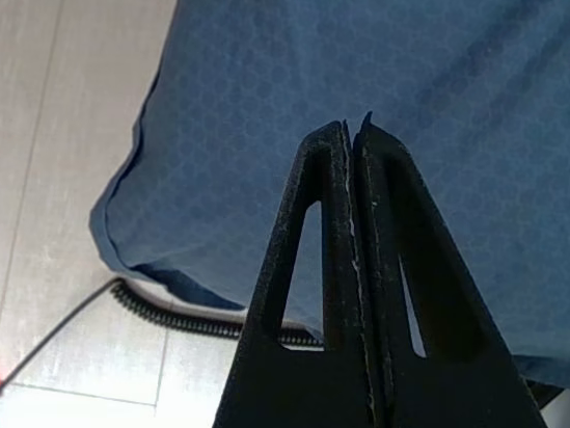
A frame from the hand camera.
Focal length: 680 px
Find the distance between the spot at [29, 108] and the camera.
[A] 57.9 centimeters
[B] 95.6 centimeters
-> B
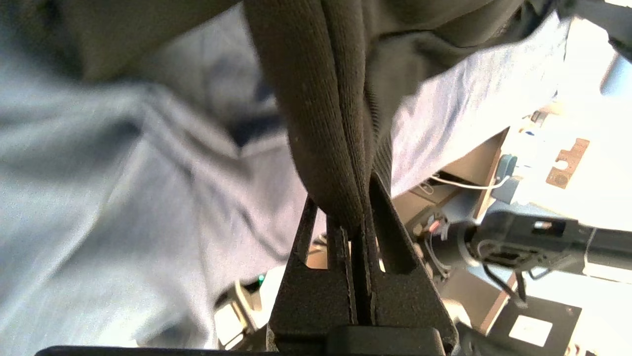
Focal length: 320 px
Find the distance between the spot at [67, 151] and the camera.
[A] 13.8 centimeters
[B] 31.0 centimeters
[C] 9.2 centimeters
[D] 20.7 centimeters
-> A
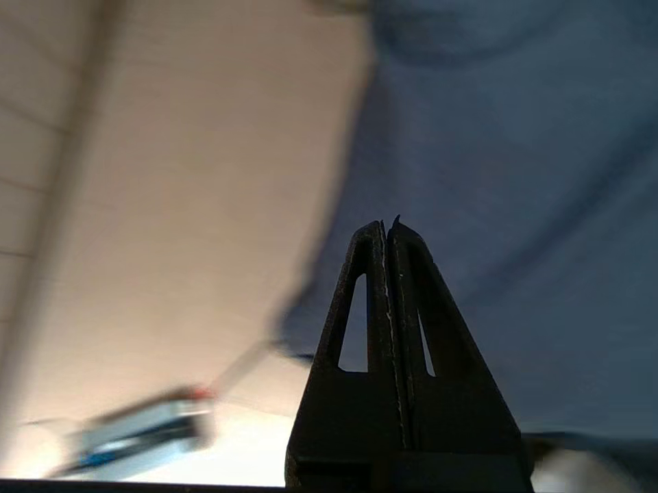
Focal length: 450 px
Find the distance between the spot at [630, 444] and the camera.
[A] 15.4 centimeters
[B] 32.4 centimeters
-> B
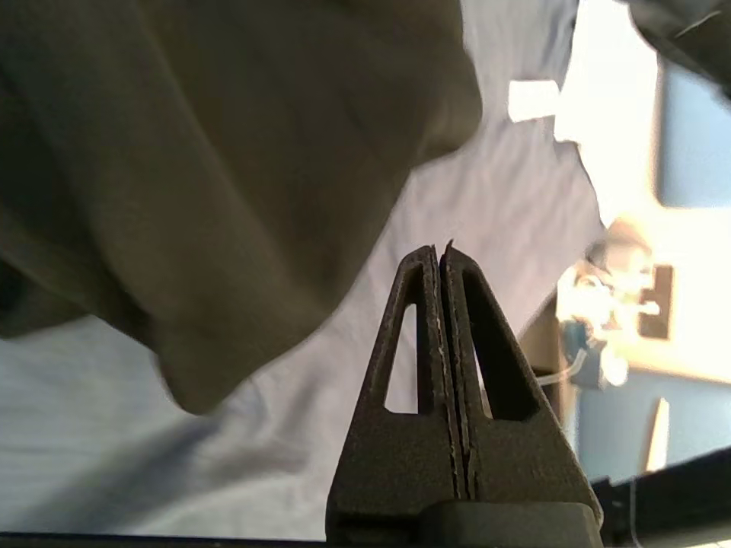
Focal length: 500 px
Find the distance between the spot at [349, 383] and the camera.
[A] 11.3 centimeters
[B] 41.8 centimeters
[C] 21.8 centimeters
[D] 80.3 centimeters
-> B
